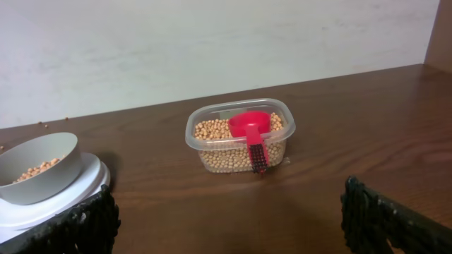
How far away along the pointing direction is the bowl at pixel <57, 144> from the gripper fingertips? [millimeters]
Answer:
Around 244 millimeters
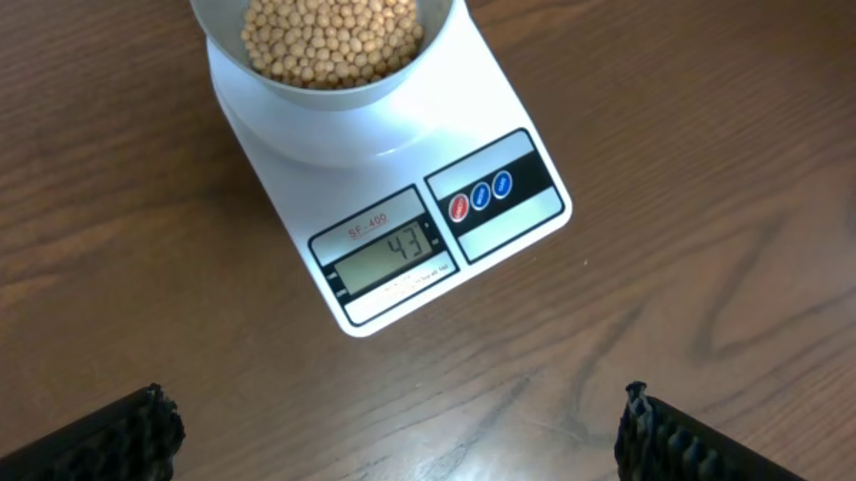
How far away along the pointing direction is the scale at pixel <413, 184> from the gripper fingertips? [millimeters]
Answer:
Around 179 millimeters
